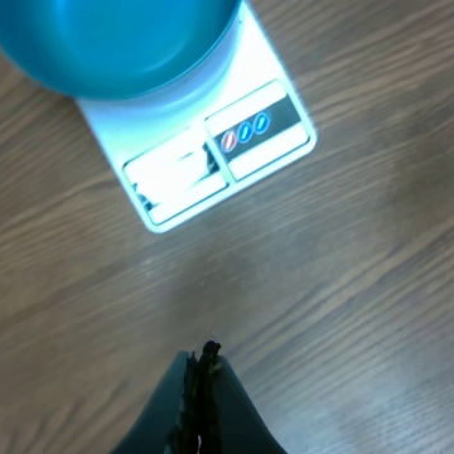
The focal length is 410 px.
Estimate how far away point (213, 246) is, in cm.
34.0
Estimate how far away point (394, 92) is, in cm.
33.1
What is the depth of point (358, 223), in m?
0.334
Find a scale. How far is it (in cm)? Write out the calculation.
Pixel: (199, 138)
Edges: (114, 169), (285, 72)
Size in pixels = √((285 − 114)² + (169 − 72)²) = 197 px
Physical size ≈ 15.2 cm
Depth = focal length × physical size ÷ size in pixels = 410 × 15.2 ÷ 197 = 31.6 cm
